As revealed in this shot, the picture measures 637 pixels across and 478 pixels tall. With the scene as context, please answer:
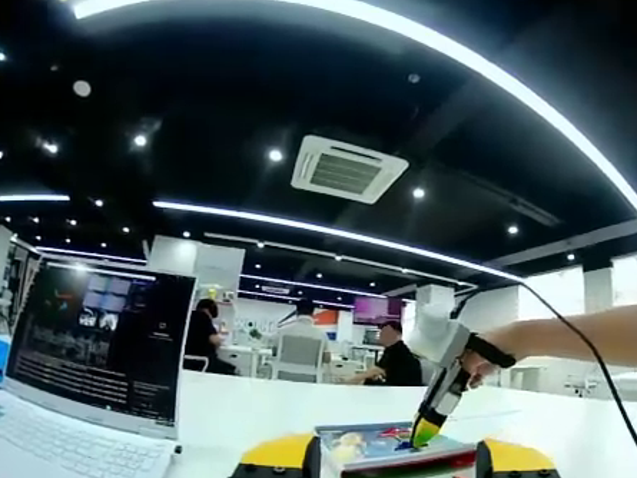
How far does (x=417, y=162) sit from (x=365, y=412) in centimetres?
237.0

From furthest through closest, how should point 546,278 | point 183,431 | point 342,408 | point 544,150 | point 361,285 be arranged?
point 361,285 → point 546,278 → point 544,150 → point 342,408 → point 183,431

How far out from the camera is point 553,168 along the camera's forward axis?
6.621 ft

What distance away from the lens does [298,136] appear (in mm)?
2521

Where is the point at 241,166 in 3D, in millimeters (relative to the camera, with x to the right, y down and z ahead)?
(-804, -747, 2975)

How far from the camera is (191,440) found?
0.989 feet

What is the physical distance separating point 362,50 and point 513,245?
3.035 m

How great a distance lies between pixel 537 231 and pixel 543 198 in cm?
69.8

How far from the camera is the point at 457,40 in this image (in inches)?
47.24

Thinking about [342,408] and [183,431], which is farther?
[342,408]

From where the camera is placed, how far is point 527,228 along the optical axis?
2.890 m

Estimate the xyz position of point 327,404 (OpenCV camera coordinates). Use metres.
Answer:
(0.006, 0.333, 0.553)

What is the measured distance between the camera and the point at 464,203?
111.68 inches

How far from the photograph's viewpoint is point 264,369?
2.509 m

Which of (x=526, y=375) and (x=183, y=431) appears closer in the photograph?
(x=183, y=431)

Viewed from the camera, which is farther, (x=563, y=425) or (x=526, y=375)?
(x=526, y=375)

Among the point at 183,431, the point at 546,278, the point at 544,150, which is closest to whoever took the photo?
the point at 183,431

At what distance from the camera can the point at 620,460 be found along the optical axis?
0.150 m

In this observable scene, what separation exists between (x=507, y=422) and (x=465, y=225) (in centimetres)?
308.2

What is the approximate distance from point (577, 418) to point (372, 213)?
3.080m

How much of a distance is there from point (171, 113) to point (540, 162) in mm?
3226

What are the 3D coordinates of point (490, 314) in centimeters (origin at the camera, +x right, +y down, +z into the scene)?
(251.8, 106.1, 384.5)

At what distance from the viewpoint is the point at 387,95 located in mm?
1974
